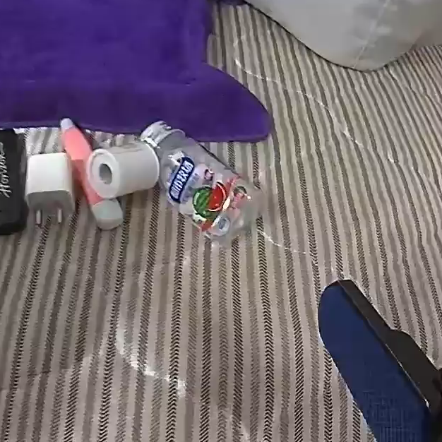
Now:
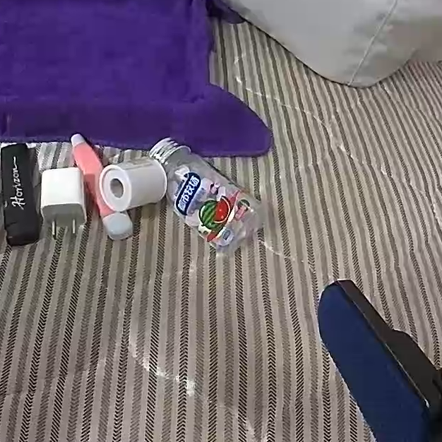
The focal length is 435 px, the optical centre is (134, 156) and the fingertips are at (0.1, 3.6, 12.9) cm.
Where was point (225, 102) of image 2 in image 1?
[222, 83]
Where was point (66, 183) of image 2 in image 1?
[52, 169]
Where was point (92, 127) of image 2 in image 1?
[83, 112]
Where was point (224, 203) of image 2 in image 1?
[219, 190]
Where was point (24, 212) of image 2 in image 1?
[9, 200]
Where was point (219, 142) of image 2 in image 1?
[216, 126]
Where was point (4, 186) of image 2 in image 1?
out of view
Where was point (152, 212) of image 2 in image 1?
[144, 199]
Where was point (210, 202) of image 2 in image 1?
[204, 189]
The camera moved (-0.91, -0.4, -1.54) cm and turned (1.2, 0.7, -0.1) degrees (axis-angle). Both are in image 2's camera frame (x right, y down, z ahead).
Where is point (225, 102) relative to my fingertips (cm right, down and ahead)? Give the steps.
In image 1: (222, 83)
Lens distortion: small
Corrected for the turn = (222, 83) rotated by (-1.2, -0.7, 0.1) degrees = (216, 93)
Parallax in x = 216 - 225 = -9 px, too small to triangulate
Depth by eye: about 29.5 cm
Right of the camera: about 6.3 cm
Down from the camera: about -3.8 cm
Offset = (right, down, depth) - fingertips = (6.3, -3.8, 29.5) - (0.1, 3.6, 12.9) = (6.2, -7.4, 16.6) cm
Would closing now pinch that exact spot? no
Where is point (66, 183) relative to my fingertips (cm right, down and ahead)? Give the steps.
In image 1: (52, 169)
Lens distortion: small
Corrected for the turn = (52, 169) rotated by (-1.2, -0.7, 0.1) degrees = (46, 178)
Parallax in x = 46 - 66 = -20 px
Pixels from centre = 46 - 134 = -88 px
Depth = (focal length * move right - pixels from centre * move ahead) / parallax = (435 * (-0.91) - (-88) * (-1.54)) / (-20) = (-395.85 - 135.52) / (-20) = -531.37 / (-20) = 26.6 cm
Right of the camera = (x - centre x) * depth / focal length = (66 - 134) * 26.6 / 435 = -4.2 cm
Down from the camera = (y - centre y) * depth / focal length = (183 - 156) * 26.6 / 435 = 1.7 cm
Offset = (right, down, depth) - fingertips = (-4.2, 1.7, 26.6) - (0.1, 3.6, 12.9) = (-4.3, -1.9, 13.7) cm
Would closing now pinch that exact spot? no
